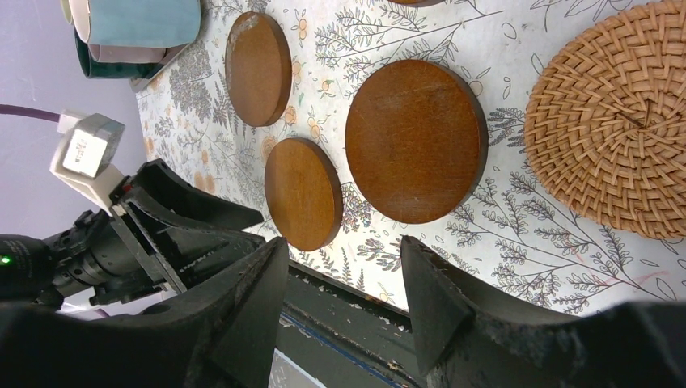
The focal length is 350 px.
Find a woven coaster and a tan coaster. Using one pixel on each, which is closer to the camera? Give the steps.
Woven coaster: at (606, 123), depth ≈ 15.7 cm
Tan coaster: at (415, 127), depth ≈ 22.6 cm
Comparison: 15.7 < 22.6
Answer: woven coaster
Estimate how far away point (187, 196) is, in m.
0.347
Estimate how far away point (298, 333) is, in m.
0.400
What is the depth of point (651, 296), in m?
0.164
